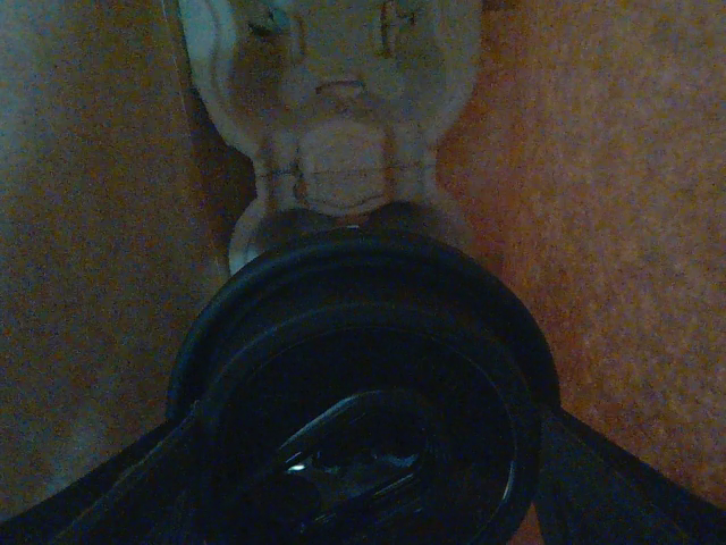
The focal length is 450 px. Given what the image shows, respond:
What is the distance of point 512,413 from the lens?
9.0cm

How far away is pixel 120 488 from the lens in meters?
0.065

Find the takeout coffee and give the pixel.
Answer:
(363, 342)

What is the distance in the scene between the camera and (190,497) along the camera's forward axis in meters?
0.087

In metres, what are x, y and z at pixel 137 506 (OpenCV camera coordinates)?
(-0.035, 0.037, 0.069)

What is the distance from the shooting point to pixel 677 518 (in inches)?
2.14

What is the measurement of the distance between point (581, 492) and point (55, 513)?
0.081 metres

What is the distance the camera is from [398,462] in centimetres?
9.1

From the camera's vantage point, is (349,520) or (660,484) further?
(349,520)

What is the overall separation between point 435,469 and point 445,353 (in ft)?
0.082

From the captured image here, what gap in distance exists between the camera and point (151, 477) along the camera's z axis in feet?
0.238

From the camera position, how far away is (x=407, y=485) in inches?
3.60

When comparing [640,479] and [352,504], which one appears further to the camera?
[352,504]

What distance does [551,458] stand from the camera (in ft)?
0.286

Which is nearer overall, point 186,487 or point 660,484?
point 660,484

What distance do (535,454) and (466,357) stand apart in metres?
0.027

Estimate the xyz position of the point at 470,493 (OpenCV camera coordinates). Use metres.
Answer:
(0.023, 0.046, 0.092)

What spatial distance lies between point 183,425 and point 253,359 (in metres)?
0.019
